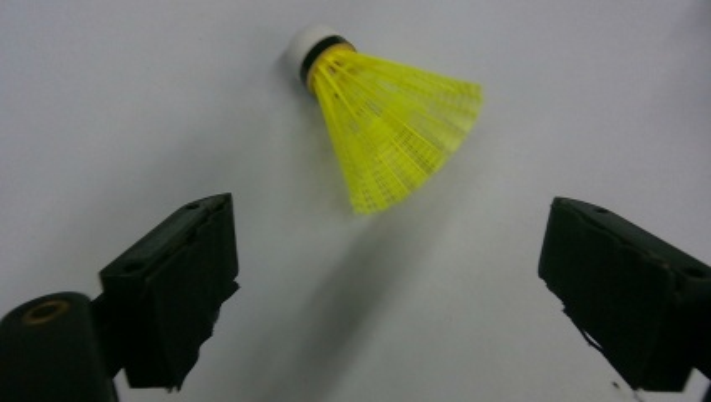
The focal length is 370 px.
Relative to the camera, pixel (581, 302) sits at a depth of 8.1 cm.
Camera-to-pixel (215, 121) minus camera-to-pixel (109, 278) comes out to 10.1 cm.
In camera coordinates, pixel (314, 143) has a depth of 16.5 cm.
